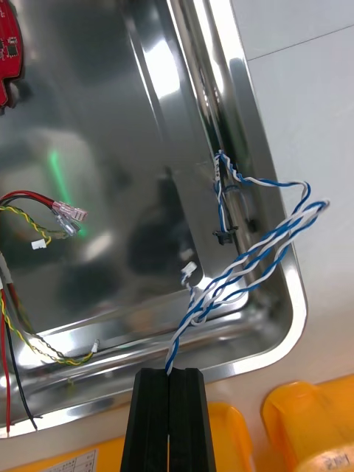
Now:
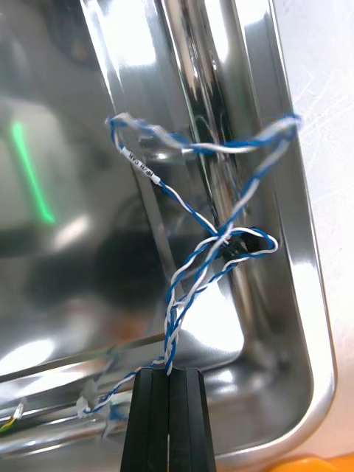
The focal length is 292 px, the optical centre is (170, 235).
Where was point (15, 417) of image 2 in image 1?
[92, 352]
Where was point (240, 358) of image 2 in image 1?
[247, 306]
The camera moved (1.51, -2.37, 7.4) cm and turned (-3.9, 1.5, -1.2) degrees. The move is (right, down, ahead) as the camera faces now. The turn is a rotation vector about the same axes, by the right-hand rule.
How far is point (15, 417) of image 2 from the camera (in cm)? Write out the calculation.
Same point in image 1: (92, 352)
Lens distortion: small
Corrected for the turn = (92, 352) rotated by (3.9, -1.5, 1.2) degrees = (84, 329)
Shift in y = 329 − 417 = -88 px
Pixels from centre = 329 − 235 = 94 px
Depth = (focal length × move down − pixels from centre × move ahead) ÷ shift = (292 × (-2.37) − 94 × 7.4) ÷ (-88) = (-692.04 − 695.6) ÷ (-88) = -1387.64 ÷ (-88) = 15.8 cm
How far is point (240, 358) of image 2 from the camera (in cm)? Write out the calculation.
Same point in image 1: (247, 306)
Lens distortion: small
Corrected for the turn = (247, 306) rotated by (3.9, -1.5, 1.2) degrees = (237, 286)
Shift in y = 286 − 358 = -72 px
Pixels from centre = 286 − 235 = 51 px
Depth = (focal length × move down − pixels from centre × move ahead) ÷ shift = (292 × (-2.37) − 51 × 7.4) ÷ (-72) = (-692.04 − 377.4) ÷ (-72) = -1069.44 ÷ (-72) = 14.9 cm
